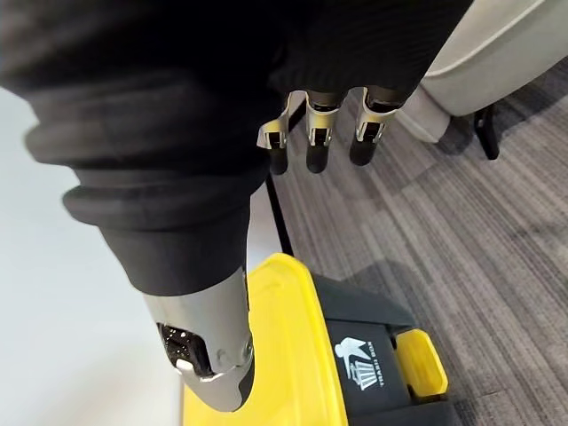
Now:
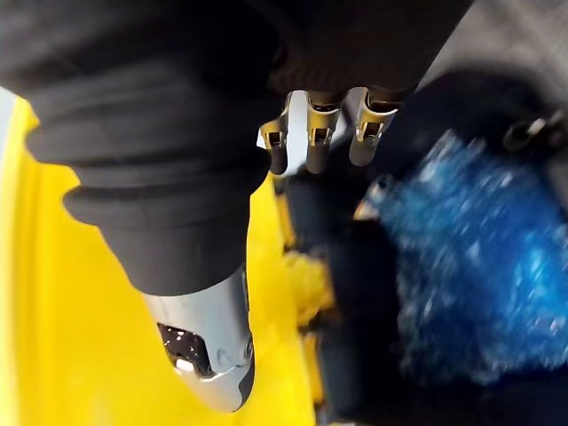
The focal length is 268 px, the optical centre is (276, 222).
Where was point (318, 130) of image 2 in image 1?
on the gripper
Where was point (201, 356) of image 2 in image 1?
on the gripper
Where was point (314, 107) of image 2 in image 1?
on the gripper
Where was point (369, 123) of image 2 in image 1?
on the gripper
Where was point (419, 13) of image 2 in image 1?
on the gripper
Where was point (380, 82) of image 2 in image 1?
on the gripper
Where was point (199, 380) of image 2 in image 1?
on the gripper
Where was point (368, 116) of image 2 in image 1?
on the gripper
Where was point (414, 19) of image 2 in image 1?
on the gripper
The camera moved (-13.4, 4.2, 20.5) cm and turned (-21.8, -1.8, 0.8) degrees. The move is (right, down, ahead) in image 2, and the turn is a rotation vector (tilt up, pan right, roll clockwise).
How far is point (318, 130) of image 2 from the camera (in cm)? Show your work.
Same point in image 1: it moves with the camera, so can't triangulate
Estimated depth: about 17.0 cm
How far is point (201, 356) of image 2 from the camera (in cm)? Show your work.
Same point in image 1: it moves with the camera, so can't triangulate
Estimated depth: about 7.7 cm
